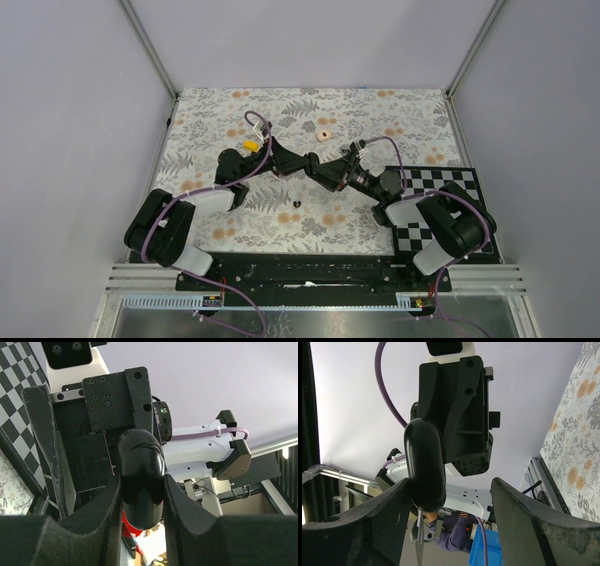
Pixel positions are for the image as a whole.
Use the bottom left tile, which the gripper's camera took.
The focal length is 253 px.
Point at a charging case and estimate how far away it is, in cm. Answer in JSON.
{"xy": [140, 477], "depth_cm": 12.8}
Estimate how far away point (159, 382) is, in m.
0.759
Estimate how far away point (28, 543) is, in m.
0.033
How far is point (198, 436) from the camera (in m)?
0.413
